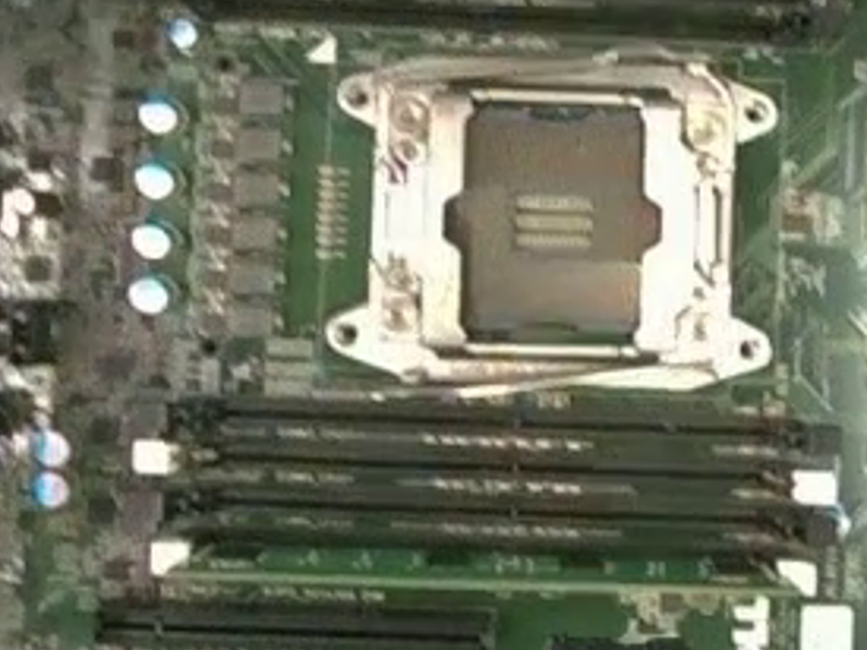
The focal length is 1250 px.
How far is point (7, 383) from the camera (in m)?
0.290
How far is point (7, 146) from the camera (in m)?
0.293
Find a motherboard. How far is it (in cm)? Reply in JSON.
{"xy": [436, 238], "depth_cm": 28.7}
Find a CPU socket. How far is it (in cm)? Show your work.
Location: (550, 194)
Opposite edges: (374, 218), (734, 232)
Apparent size = √((734 - 374)² + (232 - 218)²) = 360 px
Physical size ≈ 8.4 cm
Distance = focal length × physical size / apparent size = 1250 × 8.4 / 360 = 29.2 cm
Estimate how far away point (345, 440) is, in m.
0.290
